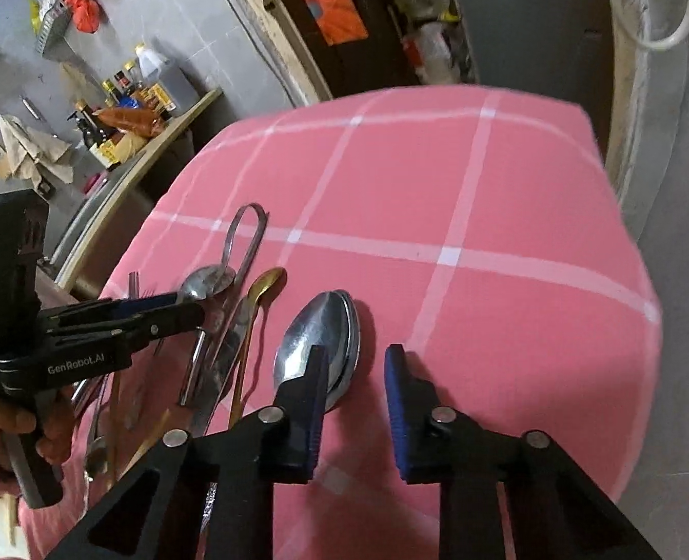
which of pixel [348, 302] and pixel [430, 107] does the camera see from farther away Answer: Pixel [430, 107].
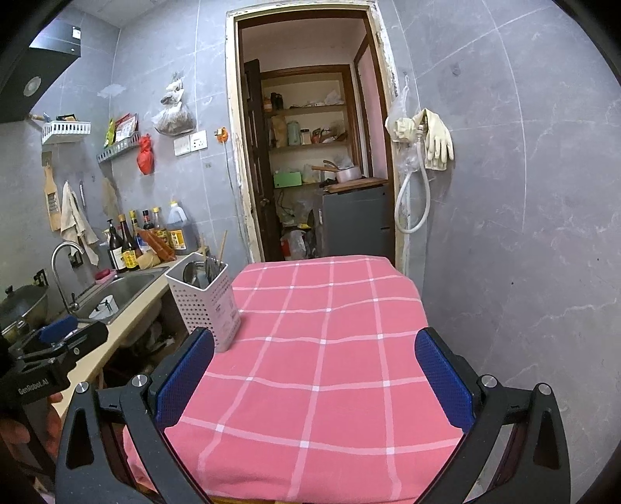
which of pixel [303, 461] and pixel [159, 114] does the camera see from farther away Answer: Pixel [159, 114].
